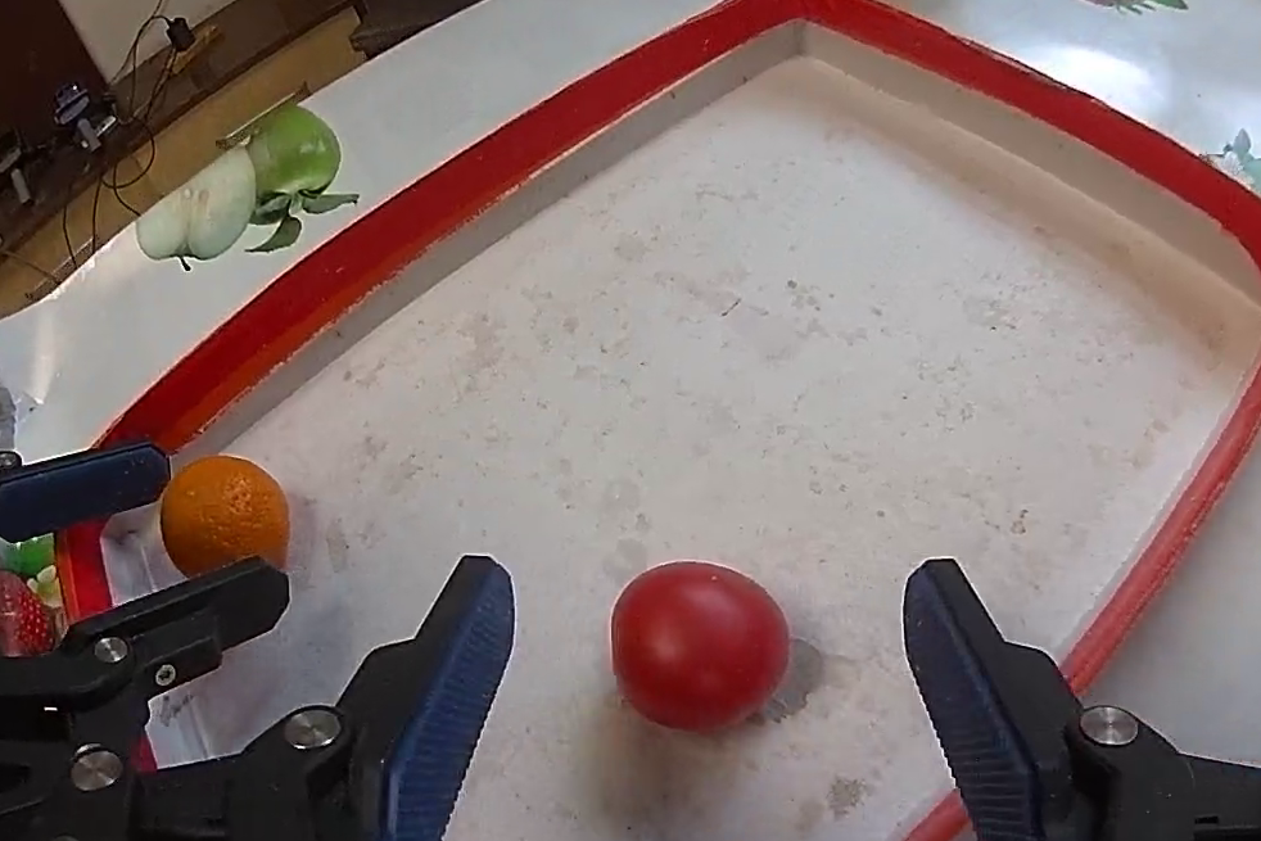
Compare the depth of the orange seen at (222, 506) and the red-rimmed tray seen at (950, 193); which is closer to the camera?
the orange

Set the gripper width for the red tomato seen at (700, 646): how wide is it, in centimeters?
3.2 cm

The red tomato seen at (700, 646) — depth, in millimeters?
130 mm

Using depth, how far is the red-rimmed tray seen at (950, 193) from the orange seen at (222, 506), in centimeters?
21.3 cm

